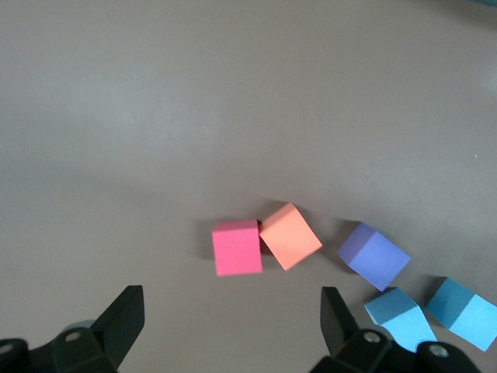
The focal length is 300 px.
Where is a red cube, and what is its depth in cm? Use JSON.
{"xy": [237, 247], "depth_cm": 39.7}
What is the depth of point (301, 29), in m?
0.428
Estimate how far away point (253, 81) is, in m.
0.436
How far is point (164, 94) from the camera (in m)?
0.440
